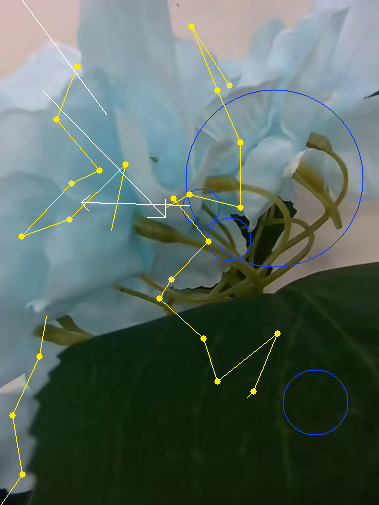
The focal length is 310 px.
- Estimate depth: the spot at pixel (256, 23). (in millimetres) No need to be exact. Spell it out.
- one hundred sixty-one millimetres
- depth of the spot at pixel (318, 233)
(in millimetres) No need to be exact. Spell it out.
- one hundred sixty-three millimetres
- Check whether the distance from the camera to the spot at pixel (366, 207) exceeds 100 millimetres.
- yes
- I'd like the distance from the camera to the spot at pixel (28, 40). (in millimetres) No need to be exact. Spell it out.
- one hundred forty-seven millimetres
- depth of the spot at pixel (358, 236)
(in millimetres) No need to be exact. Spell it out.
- one hundred sixty-five millimetres
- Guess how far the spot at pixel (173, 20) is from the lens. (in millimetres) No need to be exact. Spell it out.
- one hundred fifty-six millimetres
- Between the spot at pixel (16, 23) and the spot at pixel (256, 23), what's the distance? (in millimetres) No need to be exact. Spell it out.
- one hundred nineteen millimetres
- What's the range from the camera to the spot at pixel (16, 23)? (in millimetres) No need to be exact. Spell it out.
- one hundred forty-six millimetres
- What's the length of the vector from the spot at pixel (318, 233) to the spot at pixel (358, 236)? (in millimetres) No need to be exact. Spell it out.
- twenty-three millimetres
